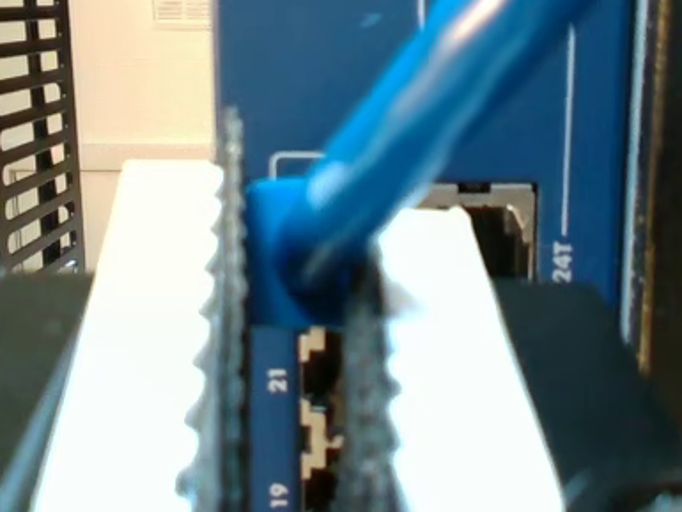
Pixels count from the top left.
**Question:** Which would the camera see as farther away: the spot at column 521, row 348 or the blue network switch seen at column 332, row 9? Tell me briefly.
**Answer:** It would be the blue network switch seen at column 332, row 9.

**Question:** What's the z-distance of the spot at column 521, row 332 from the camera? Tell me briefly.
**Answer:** About 8.9 cm from the camera.

